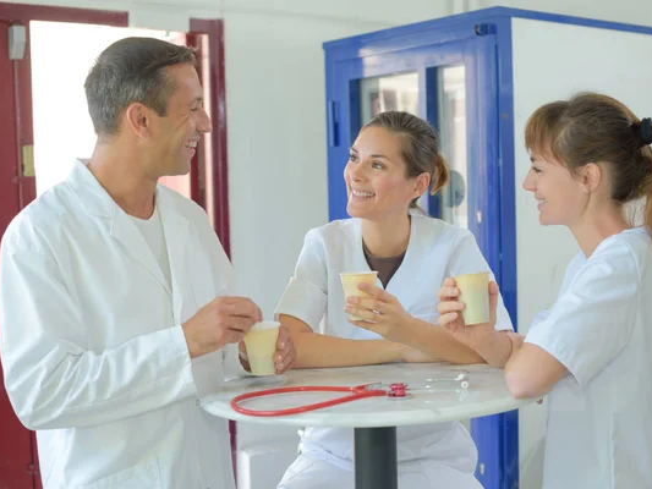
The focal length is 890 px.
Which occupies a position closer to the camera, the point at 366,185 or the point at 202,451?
the point at 202,451

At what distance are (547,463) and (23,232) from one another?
1.18 m

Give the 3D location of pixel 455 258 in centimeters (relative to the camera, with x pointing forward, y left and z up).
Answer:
(240, -35, -4)

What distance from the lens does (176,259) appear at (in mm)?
2034

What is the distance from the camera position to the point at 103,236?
1.94 meters

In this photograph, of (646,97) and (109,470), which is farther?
(646,97)

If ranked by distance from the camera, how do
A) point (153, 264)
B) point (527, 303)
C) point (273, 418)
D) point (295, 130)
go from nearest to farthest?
point (273, 418), point (153, 264), point (527, 303), point (295, 130)

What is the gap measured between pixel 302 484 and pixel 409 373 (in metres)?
0.44

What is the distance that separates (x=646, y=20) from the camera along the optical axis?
12.7 ft

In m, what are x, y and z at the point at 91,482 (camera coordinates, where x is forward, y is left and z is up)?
(1.84, 0.48, -0.49)

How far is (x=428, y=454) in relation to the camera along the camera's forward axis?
225 centimetres

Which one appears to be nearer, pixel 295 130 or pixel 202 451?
pixel 202 451

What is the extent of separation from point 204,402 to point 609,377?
807mm

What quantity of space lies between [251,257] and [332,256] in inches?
58.7

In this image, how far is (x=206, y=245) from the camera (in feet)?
7.31

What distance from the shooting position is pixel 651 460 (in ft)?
5.70

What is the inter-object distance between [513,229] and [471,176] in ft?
0.80

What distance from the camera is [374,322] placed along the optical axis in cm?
196

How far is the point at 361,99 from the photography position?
372 cm

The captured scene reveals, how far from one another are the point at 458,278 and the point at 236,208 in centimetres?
213

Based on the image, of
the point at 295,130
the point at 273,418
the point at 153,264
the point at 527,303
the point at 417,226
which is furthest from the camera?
the point at 295,130

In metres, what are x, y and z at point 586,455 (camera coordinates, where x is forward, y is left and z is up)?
(1.76, -0.52, -0.42)

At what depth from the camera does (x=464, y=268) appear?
2380 millimetres
